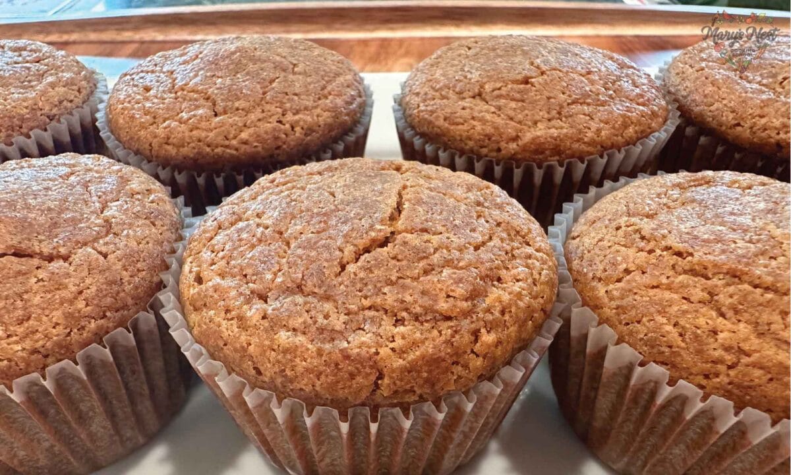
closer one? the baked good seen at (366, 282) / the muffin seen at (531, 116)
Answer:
baked good
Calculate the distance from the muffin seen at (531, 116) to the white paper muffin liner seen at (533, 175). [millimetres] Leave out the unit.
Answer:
14
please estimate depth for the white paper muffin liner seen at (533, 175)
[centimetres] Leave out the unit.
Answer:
18.8
